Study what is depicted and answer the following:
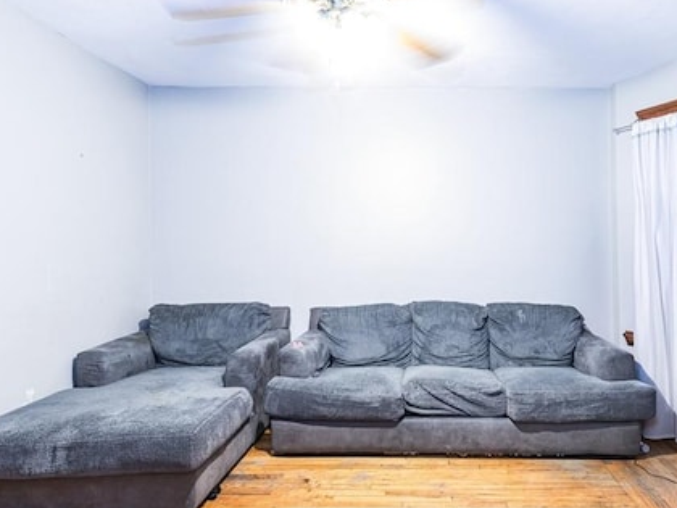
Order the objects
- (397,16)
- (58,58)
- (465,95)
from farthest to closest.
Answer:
(465,95), (58,58), (397,16)

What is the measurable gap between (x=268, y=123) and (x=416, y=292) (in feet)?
5.97

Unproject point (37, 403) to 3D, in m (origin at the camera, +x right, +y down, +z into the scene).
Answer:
(-1.61, 0.82, 3.01)

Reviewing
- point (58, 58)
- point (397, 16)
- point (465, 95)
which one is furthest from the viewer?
point (465, 95)

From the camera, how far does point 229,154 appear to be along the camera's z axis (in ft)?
14.7

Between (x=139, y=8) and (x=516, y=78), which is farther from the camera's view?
(x=516, y=78)

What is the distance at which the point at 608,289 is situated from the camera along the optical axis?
405cm

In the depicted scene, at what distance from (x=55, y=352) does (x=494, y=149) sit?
340 centimetres

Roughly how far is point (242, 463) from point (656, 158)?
339 cm

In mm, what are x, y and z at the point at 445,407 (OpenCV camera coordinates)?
(679, 964, 3221)

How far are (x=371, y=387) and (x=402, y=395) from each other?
20 centimetres

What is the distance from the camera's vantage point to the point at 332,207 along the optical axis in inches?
171

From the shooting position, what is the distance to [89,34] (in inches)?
136

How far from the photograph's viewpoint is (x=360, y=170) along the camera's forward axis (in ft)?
14.2

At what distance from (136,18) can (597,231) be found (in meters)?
3.51

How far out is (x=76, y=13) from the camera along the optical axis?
10.4ft

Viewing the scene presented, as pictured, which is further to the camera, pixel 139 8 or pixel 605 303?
pixel 605 303

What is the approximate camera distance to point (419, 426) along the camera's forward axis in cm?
324

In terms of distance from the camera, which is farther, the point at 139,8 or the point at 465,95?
the point at 465,95

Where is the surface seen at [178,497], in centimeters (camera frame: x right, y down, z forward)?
(-76, 117, 256)

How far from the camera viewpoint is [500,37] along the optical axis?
319 centimetres

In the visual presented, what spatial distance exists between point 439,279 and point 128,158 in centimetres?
257

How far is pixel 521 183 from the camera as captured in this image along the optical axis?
4187mm
